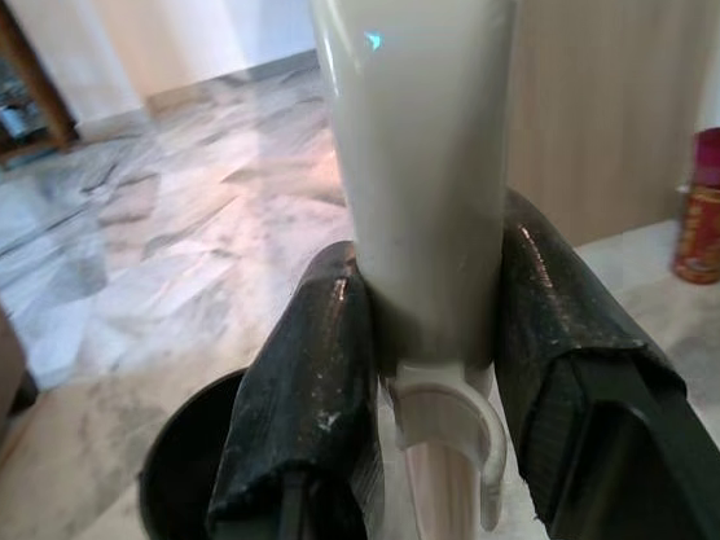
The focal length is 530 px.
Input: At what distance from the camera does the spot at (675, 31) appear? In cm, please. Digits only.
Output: 92.8
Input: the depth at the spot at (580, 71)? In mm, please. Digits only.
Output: 948
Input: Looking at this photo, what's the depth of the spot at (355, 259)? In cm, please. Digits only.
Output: 7.7
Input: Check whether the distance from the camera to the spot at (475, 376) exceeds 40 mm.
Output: Yes.
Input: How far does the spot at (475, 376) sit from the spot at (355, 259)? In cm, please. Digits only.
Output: 2.5
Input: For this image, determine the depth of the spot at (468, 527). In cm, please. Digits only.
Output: 10.7
